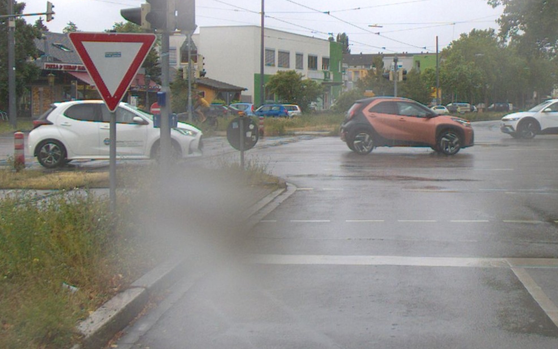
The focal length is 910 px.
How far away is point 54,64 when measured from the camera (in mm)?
8862

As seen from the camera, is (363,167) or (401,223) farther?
(363,167)

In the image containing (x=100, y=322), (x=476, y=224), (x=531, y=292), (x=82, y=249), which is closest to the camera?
(x=100, y=322)

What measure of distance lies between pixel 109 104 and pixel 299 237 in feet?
8.80

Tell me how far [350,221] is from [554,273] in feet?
12.9

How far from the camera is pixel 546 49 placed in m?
64.1

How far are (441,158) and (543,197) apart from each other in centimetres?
890

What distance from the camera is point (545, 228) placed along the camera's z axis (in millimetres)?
11023

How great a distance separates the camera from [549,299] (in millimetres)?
7223

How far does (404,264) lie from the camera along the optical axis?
857 centimetres

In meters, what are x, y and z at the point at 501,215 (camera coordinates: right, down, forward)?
(3.05, 0.53, 12.39)

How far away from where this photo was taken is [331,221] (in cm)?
1172

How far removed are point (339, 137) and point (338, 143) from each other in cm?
16

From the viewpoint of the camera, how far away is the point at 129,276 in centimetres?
757

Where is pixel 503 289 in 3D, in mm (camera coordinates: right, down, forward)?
(1886, 919, 7610)

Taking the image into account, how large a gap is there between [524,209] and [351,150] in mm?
12240

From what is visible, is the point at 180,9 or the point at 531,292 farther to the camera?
the point at 180,9

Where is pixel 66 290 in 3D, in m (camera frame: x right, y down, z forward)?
(-1.46, 0.76, 6.55)

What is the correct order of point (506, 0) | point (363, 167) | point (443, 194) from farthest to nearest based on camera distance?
point (506, 0) > point (363, 167) > point (443, 194)

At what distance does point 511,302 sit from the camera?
7001mm

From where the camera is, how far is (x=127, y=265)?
810 cm

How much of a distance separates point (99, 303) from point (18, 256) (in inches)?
72.2
